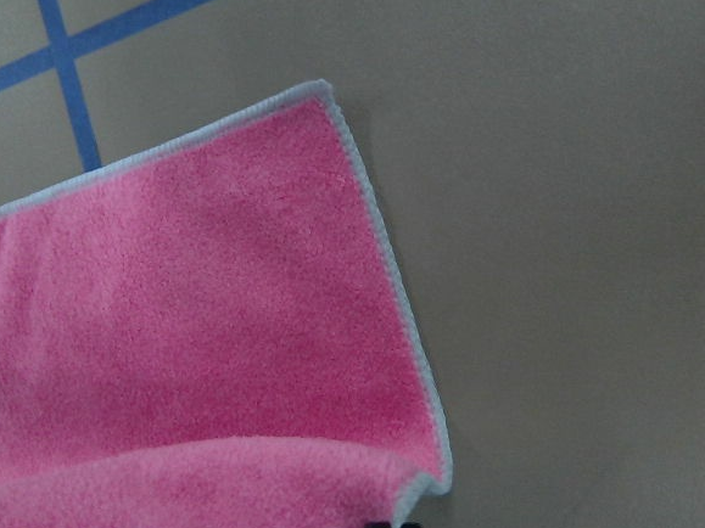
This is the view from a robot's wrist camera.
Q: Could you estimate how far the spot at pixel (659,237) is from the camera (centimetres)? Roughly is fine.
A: About 20 cm.
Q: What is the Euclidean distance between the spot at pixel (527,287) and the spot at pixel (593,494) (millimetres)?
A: Estimated: 81 mm.
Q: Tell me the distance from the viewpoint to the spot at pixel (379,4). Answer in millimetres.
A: Looks like 209 mm.
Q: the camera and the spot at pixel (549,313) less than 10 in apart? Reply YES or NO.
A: YES
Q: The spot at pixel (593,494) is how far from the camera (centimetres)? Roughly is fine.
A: I'd estimate 21 cm.
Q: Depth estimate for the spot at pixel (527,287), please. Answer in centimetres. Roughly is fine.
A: The camera is 21 cm from the spot at pixel (527,287).
